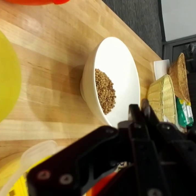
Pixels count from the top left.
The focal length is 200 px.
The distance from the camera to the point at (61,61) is 13.9 in.
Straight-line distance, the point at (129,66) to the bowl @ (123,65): 0.5 in.
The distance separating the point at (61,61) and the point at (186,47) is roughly 176.9 in.
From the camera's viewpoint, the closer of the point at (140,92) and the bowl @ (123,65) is the bowl @ (123,65).
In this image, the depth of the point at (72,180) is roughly 3.4 in.
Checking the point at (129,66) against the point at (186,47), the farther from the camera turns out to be the point at (186,47).
